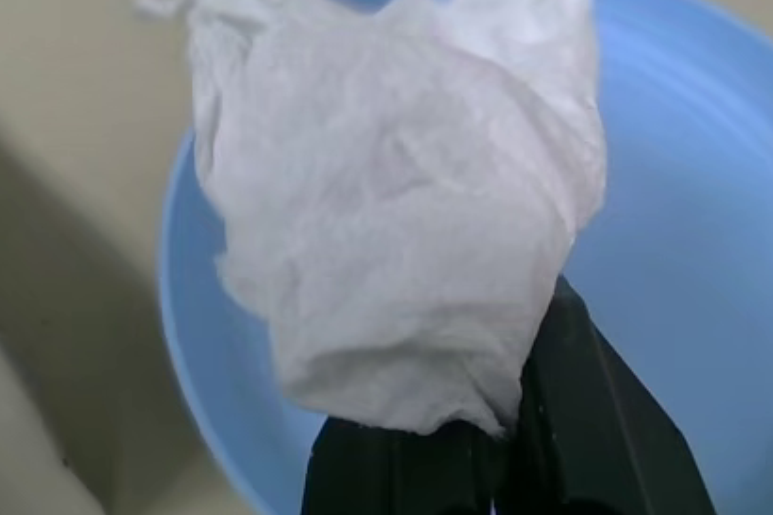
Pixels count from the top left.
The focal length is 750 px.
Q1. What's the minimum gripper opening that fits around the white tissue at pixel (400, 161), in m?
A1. 0.039 m

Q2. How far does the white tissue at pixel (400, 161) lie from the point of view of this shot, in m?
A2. 0.068 m

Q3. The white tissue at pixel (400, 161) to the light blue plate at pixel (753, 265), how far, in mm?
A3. 166 mm

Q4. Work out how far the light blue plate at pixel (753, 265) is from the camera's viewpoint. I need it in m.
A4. 0.202 m

